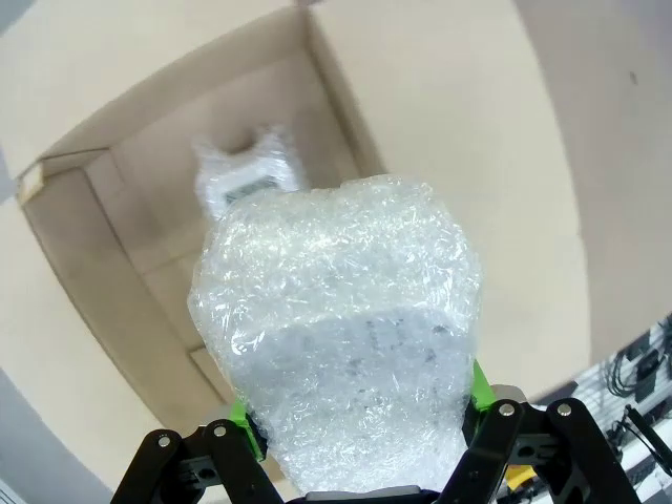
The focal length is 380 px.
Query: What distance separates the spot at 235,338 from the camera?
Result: Close to 9.5 centimeters.
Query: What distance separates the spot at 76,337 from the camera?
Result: Close to 25.0 centimeters.
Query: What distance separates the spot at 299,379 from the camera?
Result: Close to 10.1 centimeters.
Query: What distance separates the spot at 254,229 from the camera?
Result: Close to 9.7 centimeters.
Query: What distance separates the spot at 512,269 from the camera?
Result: Close to 24.5 centimeters.
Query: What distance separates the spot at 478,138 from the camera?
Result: Close to 21.2 centimeters.
